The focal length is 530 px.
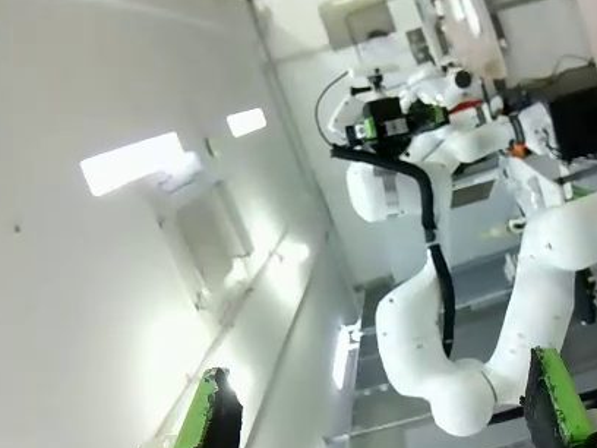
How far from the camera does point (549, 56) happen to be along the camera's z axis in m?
2.857

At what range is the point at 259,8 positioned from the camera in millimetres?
4912

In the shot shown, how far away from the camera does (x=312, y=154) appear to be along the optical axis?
5.407 m

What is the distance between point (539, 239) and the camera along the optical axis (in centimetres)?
81.0
